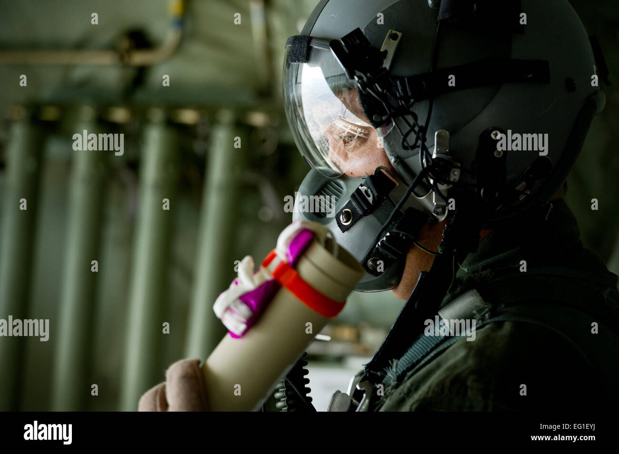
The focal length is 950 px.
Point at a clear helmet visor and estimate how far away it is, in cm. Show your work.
Location: (329, 117)
Opposite edges: (288, 48), (360, 175)
Span in the image = sqrt((360 - 288)^2 + (175 - 48)^2) = 146 px
Physical span ≈ 13.5 cm
Distance from the camera = focal length * physical span / span in the image = 950 * 13.5 / 146 = 87.8 cm
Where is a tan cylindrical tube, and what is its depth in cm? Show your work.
Location: (277, 334)
Opposite edges: (210, 409), (348, 253)
Span in the image = sqrt((348 - 210)^2 + (409 - 253)^2) = 208 px
Physical span ≈ 15.7 cm
Distance from the camera = focal length * physical span / span in the image = 950 * 15.7 / 208 = 71.7 cm
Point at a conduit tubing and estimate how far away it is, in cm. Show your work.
Location: (78, 278)
Opposite edges: (68, 409), (88, 109)
Span in the image = sqrt((88 - 68)^2 + (409 - 109)^2) = 301 px
Physical span ≈ 62.4 cm
Distance from the camera = focal length * physical span / span in the image = 950 * 62.4 / 301 = 196.9 cm
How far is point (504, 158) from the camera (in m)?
0.824
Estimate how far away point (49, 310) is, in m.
2.125
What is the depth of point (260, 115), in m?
1.968
